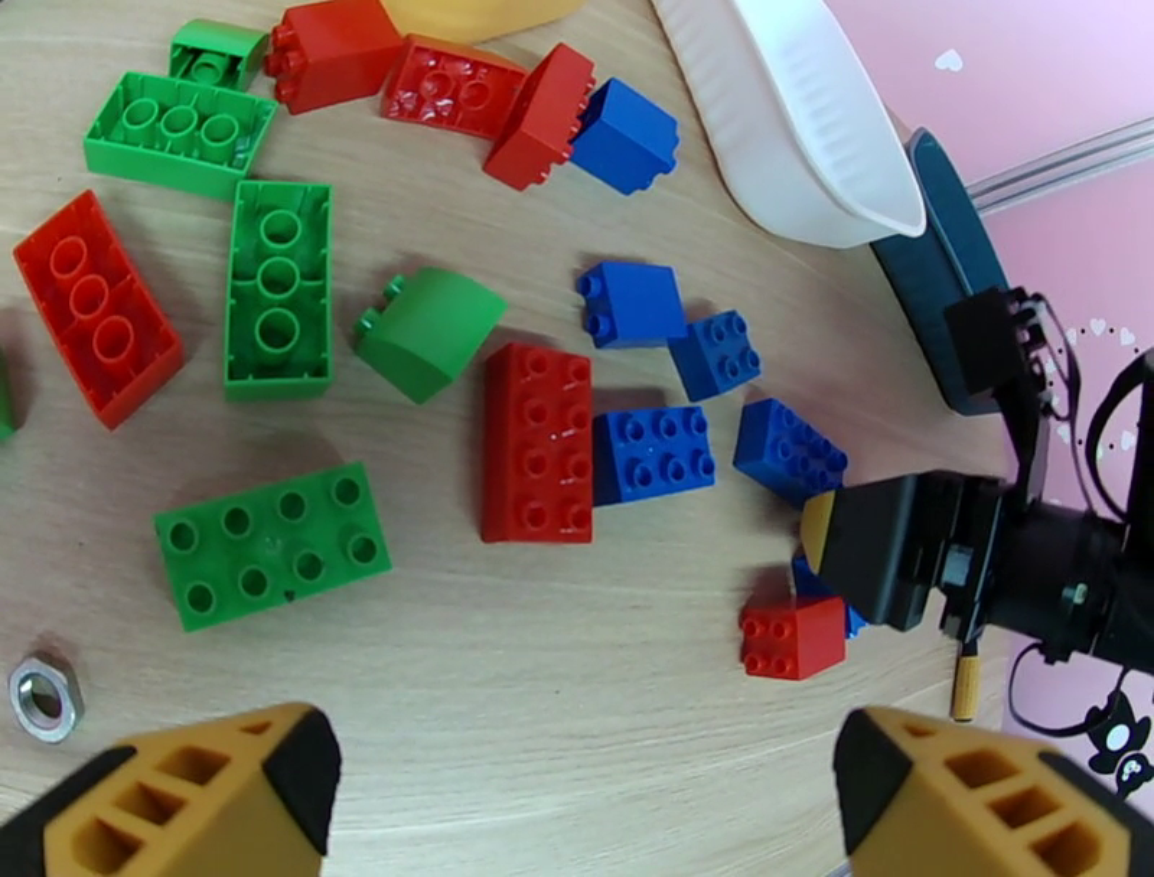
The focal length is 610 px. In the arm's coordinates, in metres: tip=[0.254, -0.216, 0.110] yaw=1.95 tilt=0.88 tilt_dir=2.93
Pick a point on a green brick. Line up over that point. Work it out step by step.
Green brick: at (270, 545)
Going straight down, the gripper lands at: (399, 668)
Gap right in the picture: about -0.042 m
Gap up in the picture: about 0.034 m
Picture right, in the arm's axes = (cos(yaw), sin(yaw)) = (cos(1.95), sin(1.95)) = (-0.370, 0.929)
Picture up, in the arm's axes = (-sin(yaw), cos(yaw)) = (-0.929, -0.370)
Move = gap right * picture right + gap up * picture up = -0.042 * (-0.370, 0.929) + 0.034 * (-0.929, -0.370) = (-0.016, -0.052) m
Goal = tip + move = (0.254, -0.216) + (-0.016, -0.052) = (0.238, -0.268) m
Distance to move = sqrt((-0.016)^2 + (-0.052)^2) = 0.054 m
Lined up before the move (within 0.02 m)? 0.054 >= 0.02, so no
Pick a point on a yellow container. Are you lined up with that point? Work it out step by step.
Yellow container: at (446, 19)
Going straight down, the gripper lands at: (399, 668)
Gap right in the picture: about -0.019 m (as if seen from straight overhead; perspective puts the point's pixel right of the landing spot)
Gap up in the picture: about 0.235 m
Picture right, in the arm's axes = (cos(yaw), sin(yaw)) = (cos(1.95), sin(1.95)) = (-0.370, 0.929)
Picture up, in the arm's axes = (-sin(yaw), cos(yaw)) = (-0.929, -0.370)
Move = gap right * picture right + gap up * picture up = -0.019 * (-0.370, 0.929) + 0.235 * (-0.929, -0.370) = (-0.211, -0.105) m
Goal = tip + move = (0.254, -0.216) + (-0.211, -0.105) = (0.043, -0.321) m
Distance to move = sqrt((-0.211)^2 + (-0.105)^2) = 0.236 m
Lined up (within 0.02 m)? 0.236 >= 0.02, so no
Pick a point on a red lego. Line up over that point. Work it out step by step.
Red lego: at (538, 388)
Going straight down, the gripper lands at: (399, 668)
Gap right in the picture: about 0.037 m
Gap up in the picture: about 0.090 m
Picture right, in the arm's axes = (cos(yaw), sin(yaw)) = (cos(1.95), sin(1.95)) = (-0.370, 0.929)
Picture up, in the arm's axes = (-sin(yaw), cos(yaw)) = (-0.929, -0.370)
Move = gap right * picture right + gap up * picture up = 0.037 * (-0.370, 0.929) + 0.090 * (-0.929, -0.370) = (-0.097, 0.001) m
Goal = tip + move = (0.254, -0.216) + (-0.097, 0.001) = (0.157, -0.215) m
Distance to move = sqrt((-0.097)^2 + 0.001^2) = 0.097 m
Lined up before the move (within 0.02 m)? 0.097 >= 0.02, so no
